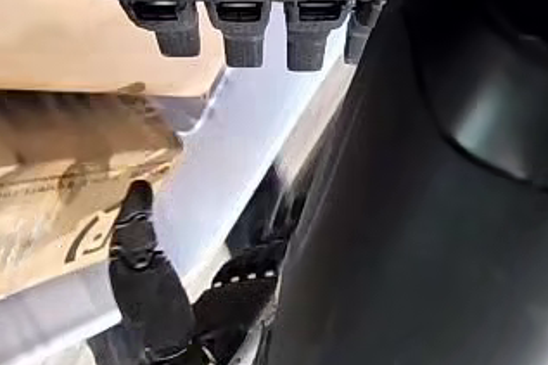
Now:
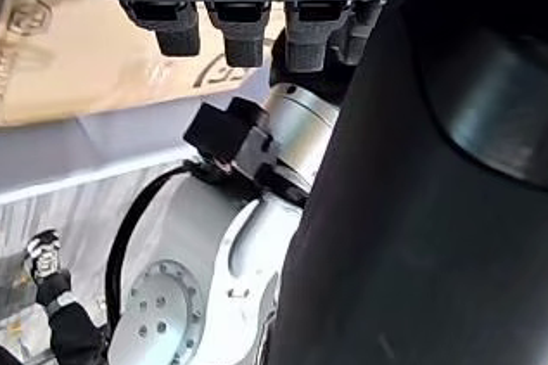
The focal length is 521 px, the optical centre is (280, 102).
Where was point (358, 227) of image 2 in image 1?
on the gripper
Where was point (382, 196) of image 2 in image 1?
on the gripper
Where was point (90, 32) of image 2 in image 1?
out of view
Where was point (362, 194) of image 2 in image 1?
on the gripper
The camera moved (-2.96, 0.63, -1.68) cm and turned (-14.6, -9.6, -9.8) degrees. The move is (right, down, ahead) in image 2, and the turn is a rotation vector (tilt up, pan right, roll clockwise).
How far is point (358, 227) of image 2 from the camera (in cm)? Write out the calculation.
Same point in image 1: it moves with the camera, so can't triangulate
Estimated depth ≈ 6.1 cm
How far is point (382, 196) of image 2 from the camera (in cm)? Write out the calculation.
Same point in image 1: it moves with the camera, so can't triangulate
Estimated depth ≈ 5.8 cm
